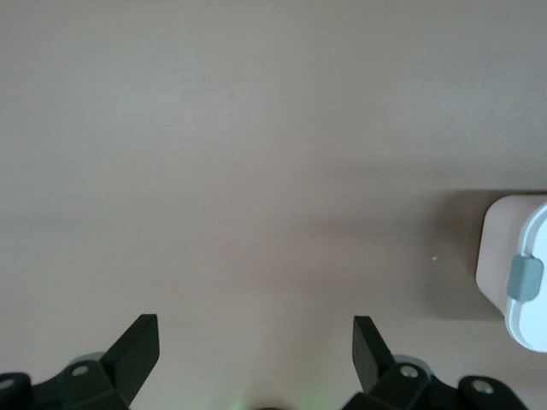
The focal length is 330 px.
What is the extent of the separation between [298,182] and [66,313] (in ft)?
1.734

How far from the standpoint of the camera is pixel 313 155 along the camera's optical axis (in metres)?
0.576

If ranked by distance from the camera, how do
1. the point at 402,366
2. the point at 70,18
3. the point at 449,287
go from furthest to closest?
the point at 449,287
the point at 70,18
the point at 402,366

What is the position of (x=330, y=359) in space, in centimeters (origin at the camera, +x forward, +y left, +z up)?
(66.1, -10.8, -30.2)

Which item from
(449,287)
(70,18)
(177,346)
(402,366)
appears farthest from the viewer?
(177,346)

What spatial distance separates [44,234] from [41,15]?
377mm

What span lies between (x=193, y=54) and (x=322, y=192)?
0.319 m

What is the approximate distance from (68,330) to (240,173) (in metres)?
0.477

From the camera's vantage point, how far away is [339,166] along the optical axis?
0.579 meters

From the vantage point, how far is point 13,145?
584 millimetres

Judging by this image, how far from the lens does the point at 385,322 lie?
64.0cm

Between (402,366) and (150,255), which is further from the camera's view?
(150,255)

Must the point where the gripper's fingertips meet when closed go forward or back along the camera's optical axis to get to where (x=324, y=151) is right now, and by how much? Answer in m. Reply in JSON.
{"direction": "forward", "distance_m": 0.409}

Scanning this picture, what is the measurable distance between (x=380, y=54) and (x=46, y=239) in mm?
685

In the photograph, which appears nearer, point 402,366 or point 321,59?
point 402,366

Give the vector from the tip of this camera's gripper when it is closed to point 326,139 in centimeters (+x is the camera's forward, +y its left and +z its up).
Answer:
(40.5, -9.6, 18.1)

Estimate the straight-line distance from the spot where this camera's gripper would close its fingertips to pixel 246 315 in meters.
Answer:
0.504

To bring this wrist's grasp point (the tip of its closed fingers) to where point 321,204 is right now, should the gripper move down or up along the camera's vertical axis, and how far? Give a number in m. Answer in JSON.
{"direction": "up", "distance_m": 0.070}

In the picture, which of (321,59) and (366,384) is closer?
(366,384)

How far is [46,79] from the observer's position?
0.559 m

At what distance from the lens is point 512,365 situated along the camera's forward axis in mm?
653

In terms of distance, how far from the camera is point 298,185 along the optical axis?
0.587m

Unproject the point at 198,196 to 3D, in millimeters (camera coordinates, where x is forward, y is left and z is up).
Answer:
(596, 139, 23)

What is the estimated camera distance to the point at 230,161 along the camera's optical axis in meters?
0.581

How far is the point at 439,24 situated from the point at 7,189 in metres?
0.802

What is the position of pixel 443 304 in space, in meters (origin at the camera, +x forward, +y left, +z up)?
(0.629, -0.319, -0.183)

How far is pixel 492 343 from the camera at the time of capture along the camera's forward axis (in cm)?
64.5
